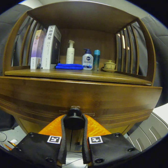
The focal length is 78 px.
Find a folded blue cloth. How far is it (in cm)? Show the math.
Location: (69, 65)
Edges: (55, 65), (83, 67)
Apparent size = sqrt((83 - 55)^2 + (67 - 65)^2) = 28 px
True size: about 13.5 cm
Distance from the camera = focal length * true size / apparent size = 78 * 13.5 / 28 = 37.6 cm
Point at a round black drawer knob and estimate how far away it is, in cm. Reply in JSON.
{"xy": [74, 119], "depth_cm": 11.3}
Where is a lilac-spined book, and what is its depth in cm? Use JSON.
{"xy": [37, 49], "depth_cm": 30.0}
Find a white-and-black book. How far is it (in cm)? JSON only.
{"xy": [52, 47], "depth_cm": 31.1}
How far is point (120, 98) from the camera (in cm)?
15.1
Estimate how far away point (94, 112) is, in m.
0.16
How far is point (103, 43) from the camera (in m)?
0.47
